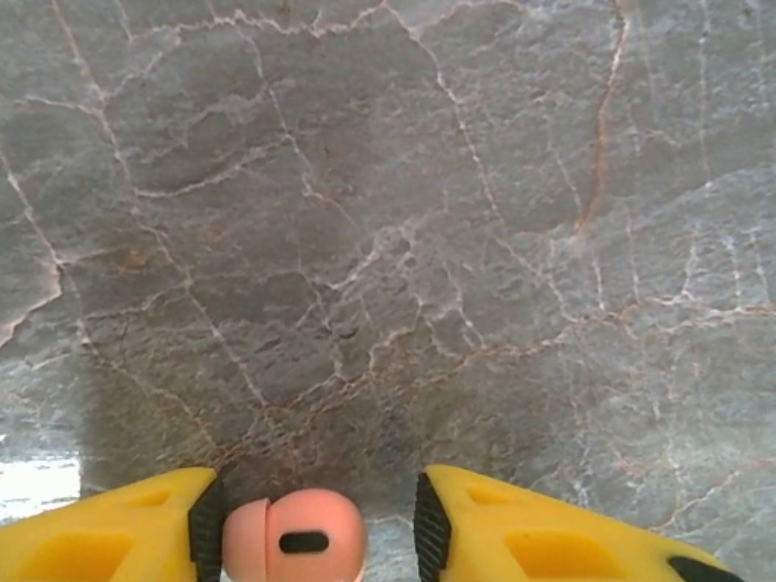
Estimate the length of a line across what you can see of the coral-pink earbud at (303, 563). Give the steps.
Actual size ≈ 2.1 cm
Endpoints: (225, 563), (362, 563)
Apparent size = 362 - 225 = 137 px
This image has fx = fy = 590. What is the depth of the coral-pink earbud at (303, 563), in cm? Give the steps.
Distance from the camera = focal length * actual size / apparent size = 590 * 2.1 / 137 = 9.0 cm
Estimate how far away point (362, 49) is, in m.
0.080
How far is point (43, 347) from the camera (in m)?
0.085
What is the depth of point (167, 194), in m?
0.082
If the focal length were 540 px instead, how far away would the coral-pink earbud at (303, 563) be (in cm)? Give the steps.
Distance from the camera = focal length * actual size / apparent size = 540 * 2.1 / 137 = 8.3 cm
